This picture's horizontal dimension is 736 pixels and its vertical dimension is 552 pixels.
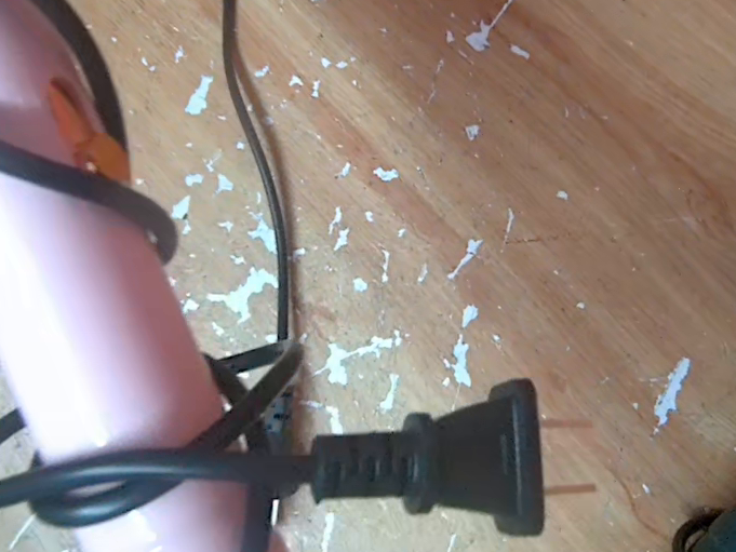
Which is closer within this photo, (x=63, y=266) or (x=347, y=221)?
(x=63, y=266)

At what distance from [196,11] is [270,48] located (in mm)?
45

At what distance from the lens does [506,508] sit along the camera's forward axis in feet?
0.45

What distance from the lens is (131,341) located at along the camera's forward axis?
141 mm

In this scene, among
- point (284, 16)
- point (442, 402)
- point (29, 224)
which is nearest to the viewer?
point (29, 224)

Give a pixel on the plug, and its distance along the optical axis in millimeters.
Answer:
(462, 458), 139 millimeters

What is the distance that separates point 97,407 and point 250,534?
0.04 meters

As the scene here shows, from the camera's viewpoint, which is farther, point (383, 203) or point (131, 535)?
point (383, 203)

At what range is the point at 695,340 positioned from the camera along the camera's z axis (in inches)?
11.93

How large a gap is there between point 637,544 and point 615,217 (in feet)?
0.42

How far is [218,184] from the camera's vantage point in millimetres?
355

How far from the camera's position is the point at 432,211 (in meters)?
0.33

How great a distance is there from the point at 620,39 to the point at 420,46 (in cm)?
9.5

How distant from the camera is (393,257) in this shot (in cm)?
33.4

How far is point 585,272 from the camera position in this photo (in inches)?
12.44

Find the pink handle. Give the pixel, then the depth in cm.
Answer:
(58, 277), 13.8 cm

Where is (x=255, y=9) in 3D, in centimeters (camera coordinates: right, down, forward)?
(-5.5, -12.7, 36.5)

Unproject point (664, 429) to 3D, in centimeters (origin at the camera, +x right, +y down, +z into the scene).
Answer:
(12.6, 5.9, 30.1)

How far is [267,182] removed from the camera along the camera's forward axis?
343 millimetres
